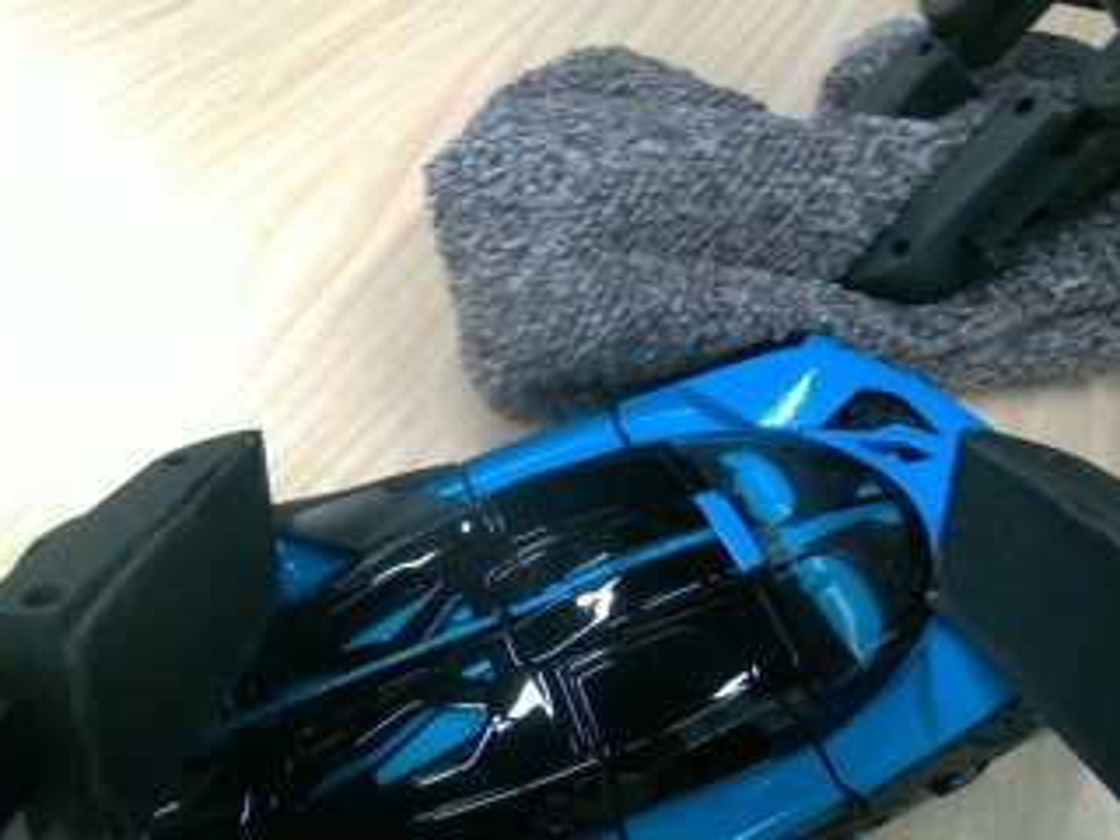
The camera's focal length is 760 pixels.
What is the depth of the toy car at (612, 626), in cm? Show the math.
Real span: about 7.8 cm
Opposite edges: (234, 699), (932, 566)
Apparent span = sqrt((932 - 234)^2 + (699 - 566)^2) = 711 px
Distance = focal length * real span / apparent span = 760 * 7.8 / 711 = 8.3 cm
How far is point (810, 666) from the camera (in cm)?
8.6
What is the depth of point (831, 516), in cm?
9.1
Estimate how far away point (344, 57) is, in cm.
23.4
